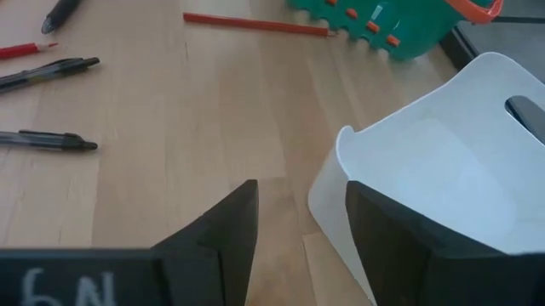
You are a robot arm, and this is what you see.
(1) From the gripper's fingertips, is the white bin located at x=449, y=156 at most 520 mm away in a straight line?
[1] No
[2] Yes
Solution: 2
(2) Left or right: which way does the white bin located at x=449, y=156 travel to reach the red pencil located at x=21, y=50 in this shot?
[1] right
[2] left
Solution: 2
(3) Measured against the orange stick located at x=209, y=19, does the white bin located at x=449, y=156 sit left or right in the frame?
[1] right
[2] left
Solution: 1
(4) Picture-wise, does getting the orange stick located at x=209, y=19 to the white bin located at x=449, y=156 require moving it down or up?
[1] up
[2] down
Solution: 2
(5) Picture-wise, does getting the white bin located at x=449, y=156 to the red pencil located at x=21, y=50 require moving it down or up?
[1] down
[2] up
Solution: 2
